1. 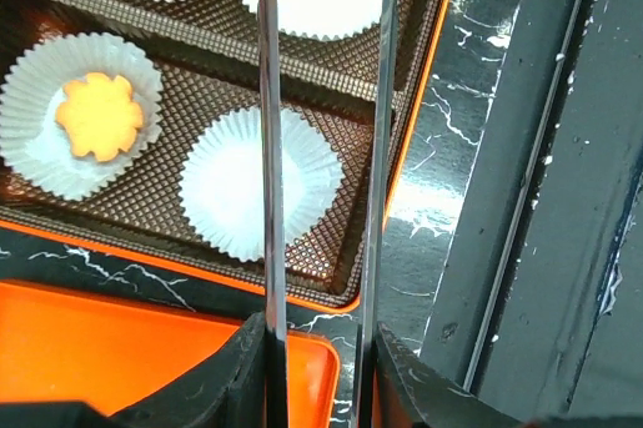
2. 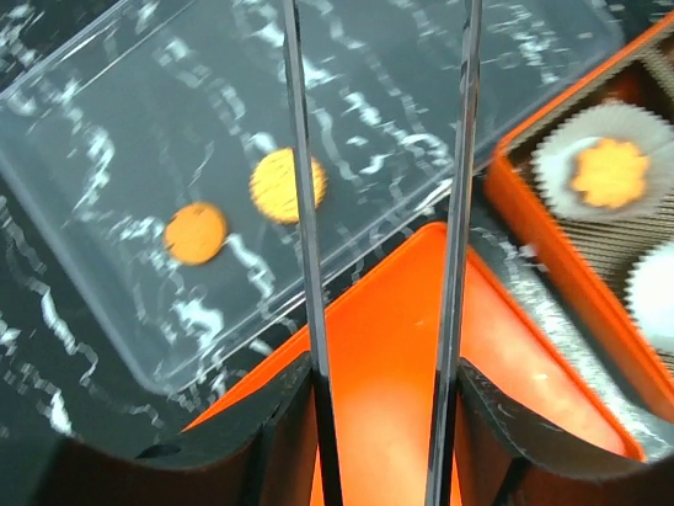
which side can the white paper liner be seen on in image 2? right
